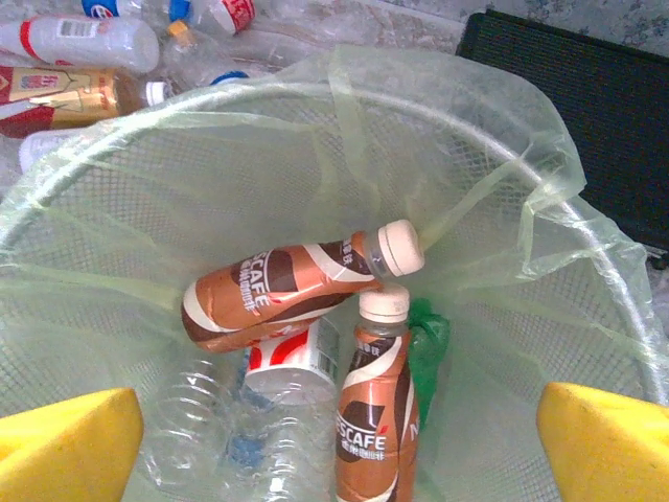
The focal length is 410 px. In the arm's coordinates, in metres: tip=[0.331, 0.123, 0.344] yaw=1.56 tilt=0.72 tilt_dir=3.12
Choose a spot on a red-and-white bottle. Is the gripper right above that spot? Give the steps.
Red-and-white bottle: pixel (286, 371)
Going straight down, the gripper lands at: (337, 379)
Gap right in the picture: about -0.035 m
Gap up in the picture: about 0.007 m
Picture right, in the arm's axes = (cos(yaw), sin(yaw)) = (cos(1.56), sin(1.56)) = (0.011, 1.000)
Picture up, in the arm's axes = (-sin(yaw), cos(yaw)) = (-1.000, 0.011)
Move = gap right * picture right + gap up * picture up = -0.035 * (0.011, 1.000) + 0.007 * (-1.000, 0.011) = (-0.007, -0.035) m
Target = tip + move = (0.331, 0.123) + (-0.007, -0.035) = (0.324, 0.088) m
Distance to move = sqrt((-0.007)^2 + (-0.035)^2) = 0.036 m
Lined up (within 0.02 m)? 0.036 >= 0.02, so no
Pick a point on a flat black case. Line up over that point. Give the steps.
Flat black case: pixel (564, 84)
Going straight down, the gripper lands at: (337, 379)
Gap right in the picture: about 0.236 m
Gap up in the picture: about 0.283 m
Picture right, in the arm's axes = (cos(yaw), sin(yaw)) = (cos(1.56), sin(1.56)) = (0.011, 1.000)
Picture up, in the arm's axes = (-sin(yaw), cos(yaw)) = (-1.000, 0.011)
Move = gap right * picture right + gap up * picture up = 0.236 * (0.011, 1.000) + 0.283 * (-1.000, 0.011) = (-0.280, 0.239) m
Target = tip + move = (0.331, 0.123) + (-0.280, 0.239) = (0.051, 0.362) m
Distance to move = sqrt((-0.280)^2 + 0.239^2) = 0.368 m
Lined up already (within 0.02 m)? 0.368 >= 0.02, so no
